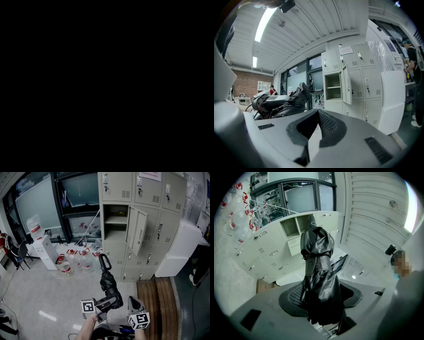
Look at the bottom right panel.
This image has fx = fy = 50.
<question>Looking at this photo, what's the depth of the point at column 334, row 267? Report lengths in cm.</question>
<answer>368.1 centimeters</answer>
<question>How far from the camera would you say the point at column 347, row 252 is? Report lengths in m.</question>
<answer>2.071 meters</answer>
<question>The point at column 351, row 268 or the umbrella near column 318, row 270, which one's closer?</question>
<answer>the umbrella near column 318, row 270</answer>
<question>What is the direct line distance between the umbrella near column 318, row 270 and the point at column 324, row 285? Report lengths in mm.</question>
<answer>29 millimeters</answer>
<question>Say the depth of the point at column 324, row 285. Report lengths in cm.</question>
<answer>7.6 centimeters</answer>
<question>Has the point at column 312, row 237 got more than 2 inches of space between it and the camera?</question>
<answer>yes</answer>
